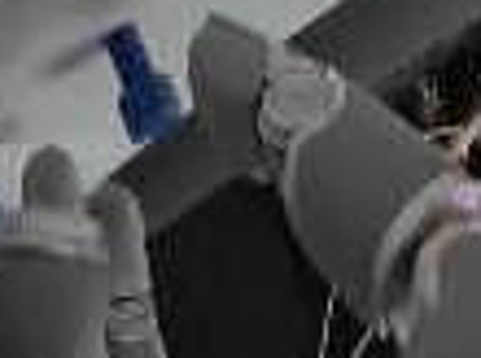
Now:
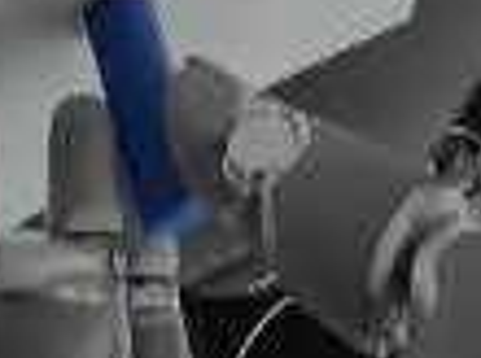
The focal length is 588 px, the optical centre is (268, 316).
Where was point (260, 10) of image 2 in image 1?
out of view
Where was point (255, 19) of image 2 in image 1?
out of view
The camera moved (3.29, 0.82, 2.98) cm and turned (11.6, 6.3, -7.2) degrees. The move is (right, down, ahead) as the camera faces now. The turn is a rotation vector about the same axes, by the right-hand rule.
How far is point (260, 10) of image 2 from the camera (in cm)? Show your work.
In image 1: out of view, so can't triangulate
Depth ≈ 16.0 cm
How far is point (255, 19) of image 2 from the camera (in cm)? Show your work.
In image 1: out of view, so can't triangulate
Depth ≈ 16.3 cm
